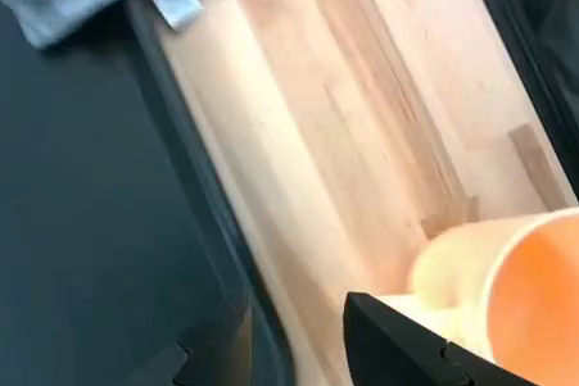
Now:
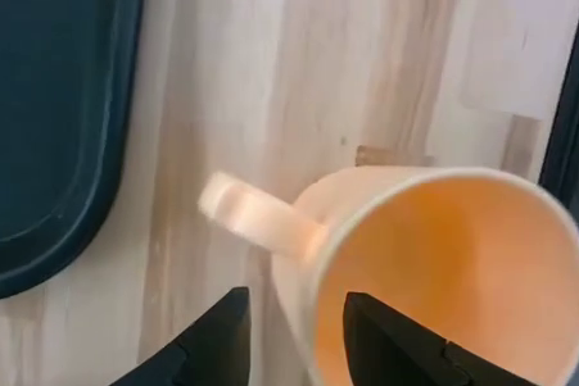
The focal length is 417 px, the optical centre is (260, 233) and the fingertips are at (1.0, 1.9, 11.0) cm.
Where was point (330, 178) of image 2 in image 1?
[429, 257]
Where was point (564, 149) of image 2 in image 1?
[563, 135]
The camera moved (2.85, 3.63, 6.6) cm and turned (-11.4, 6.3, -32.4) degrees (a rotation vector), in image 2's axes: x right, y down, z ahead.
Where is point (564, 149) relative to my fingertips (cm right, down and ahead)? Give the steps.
In image 1: (563, 135)
Lens distortion: small
Without the rotation = (563, 135) rotated by (11.4, -6.3, 32.4) degrees = (533, 220)
Disparity in y = 220 − 149 = 71 px
Pixels from centre = 220 − 233 = -13 px
Depth = (focal length × move down − pixels from centre × move ahead) / disparity = (417 × 3.63 − (-13) × 6.6) / 71 = (1513.71 − (-85.8)) / 71 = 1599.51 / 71 = 22.5 cm
Right of the camera ≈ 16.6 cm
Down from the camera ≈ -4.6 cm
Offset = (right, down, depth) − fingertips = (16.6, -4.6, 22.5) − (1.0, 1.9, 11.0) = (15.6, -6.5, 11.5) cm
Is that point where the fingertips would close? no
